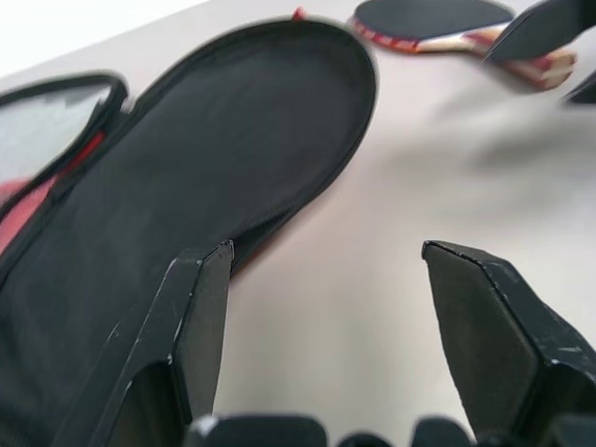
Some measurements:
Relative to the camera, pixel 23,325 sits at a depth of 0.195 m.
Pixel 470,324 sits 0.079 m from the camera.
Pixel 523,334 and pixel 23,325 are 0.216 m apart.
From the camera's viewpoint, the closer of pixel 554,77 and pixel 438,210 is pixel 438,210.
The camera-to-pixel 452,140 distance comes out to 0.272 m.
